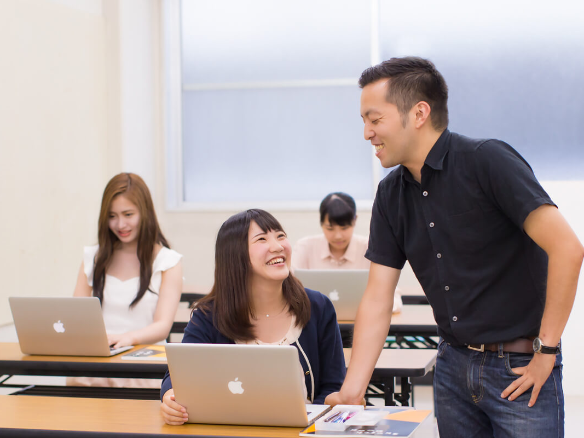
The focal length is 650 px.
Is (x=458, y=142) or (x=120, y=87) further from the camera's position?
(x=120, y=87)

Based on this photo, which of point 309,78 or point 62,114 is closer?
point 62,114

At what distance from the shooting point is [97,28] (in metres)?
4.66

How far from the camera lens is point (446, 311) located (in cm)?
154

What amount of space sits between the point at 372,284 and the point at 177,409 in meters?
0.58

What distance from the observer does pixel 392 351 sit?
247 centimetres

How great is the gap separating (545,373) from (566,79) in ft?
12.8

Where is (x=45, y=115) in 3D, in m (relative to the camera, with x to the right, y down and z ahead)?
(-1.52, -0.64, 4.05)

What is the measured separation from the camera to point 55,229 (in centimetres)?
410

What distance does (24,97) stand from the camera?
387cm

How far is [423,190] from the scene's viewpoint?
5.09ft

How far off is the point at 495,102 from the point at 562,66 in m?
0.52

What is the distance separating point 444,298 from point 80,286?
184cm

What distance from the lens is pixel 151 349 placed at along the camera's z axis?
2479mm

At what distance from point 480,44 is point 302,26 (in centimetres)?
136

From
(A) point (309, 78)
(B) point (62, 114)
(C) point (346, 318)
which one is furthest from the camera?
(A) point (309, 78)

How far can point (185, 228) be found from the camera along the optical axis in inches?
204

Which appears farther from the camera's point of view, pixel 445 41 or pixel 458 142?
pixel 445 41

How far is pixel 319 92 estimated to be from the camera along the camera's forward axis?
5102mm

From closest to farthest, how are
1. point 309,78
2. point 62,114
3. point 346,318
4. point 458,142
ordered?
point 458,142 → point 346,318 → point 62,114 → point 309,78

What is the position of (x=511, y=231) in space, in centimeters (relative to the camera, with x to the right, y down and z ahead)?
(49, 3, 147)

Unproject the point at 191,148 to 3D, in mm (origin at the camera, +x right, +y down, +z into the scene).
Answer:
(-819, -580, 5354)

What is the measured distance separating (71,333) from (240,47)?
338cm
